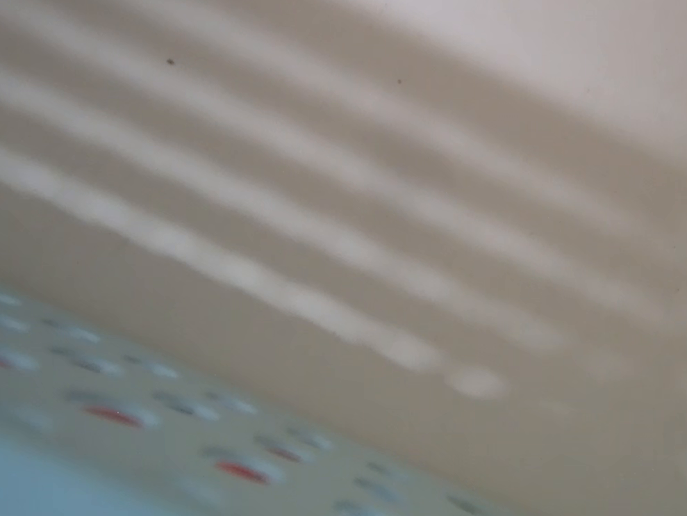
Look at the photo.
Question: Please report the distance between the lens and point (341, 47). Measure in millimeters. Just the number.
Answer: 127

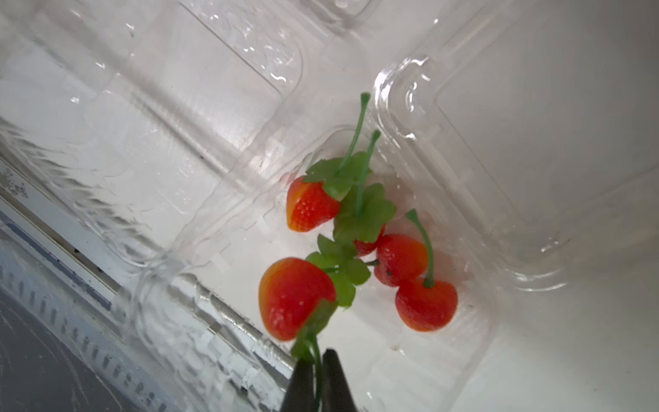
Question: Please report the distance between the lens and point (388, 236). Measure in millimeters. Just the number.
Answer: 131

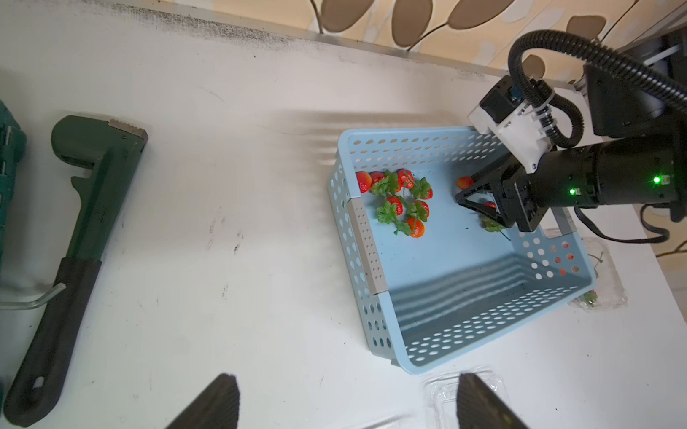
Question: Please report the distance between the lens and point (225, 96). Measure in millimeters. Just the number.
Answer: 335

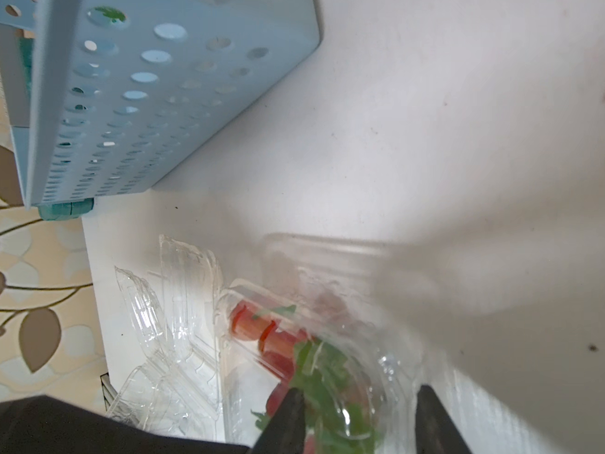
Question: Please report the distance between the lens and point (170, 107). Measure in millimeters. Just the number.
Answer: 151

